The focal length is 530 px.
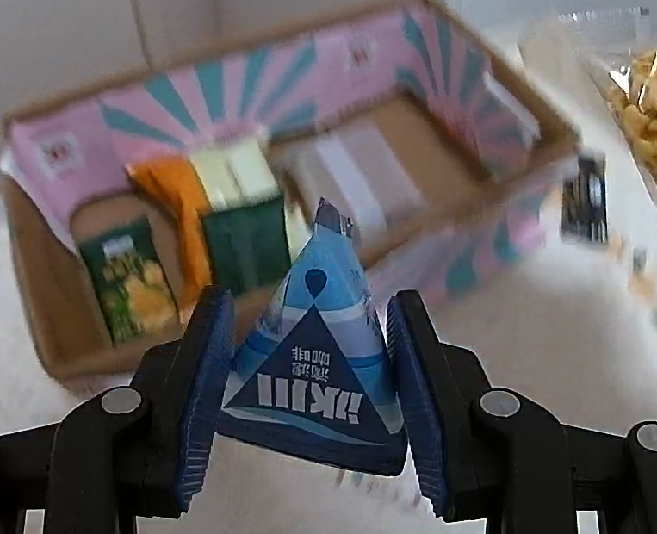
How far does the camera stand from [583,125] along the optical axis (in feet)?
1.440

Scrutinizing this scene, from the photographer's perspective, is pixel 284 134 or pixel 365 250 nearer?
pixel 365 250

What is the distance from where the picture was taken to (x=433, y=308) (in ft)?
1.123

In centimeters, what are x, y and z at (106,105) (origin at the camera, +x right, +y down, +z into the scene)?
(-13.7, -9.5, 29.4)

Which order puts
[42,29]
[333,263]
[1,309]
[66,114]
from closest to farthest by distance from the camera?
[333,263] < [66,114] < [1,309] < [42,29]

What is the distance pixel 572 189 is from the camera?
1.278 feet

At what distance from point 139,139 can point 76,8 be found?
2.931ft

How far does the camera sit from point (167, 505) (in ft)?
0.227

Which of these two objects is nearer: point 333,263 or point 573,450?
point 573,450

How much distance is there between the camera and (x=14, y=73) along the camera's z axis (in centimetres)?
100.7

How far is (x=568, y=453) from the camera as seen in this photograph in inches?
2.73

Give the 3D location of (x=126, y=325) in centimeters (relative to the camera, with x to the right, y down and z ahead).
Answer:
(-12.2, 3.9, 30.8)

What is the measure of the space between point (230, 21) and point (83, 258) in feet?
3.037

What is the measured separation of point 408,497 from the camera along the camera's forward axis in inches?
10.97

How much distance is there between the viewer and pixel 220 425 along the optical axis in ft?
0.400

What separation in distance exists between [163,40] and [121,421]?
1.269 m

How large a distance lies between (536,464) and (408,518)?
0.234 meters
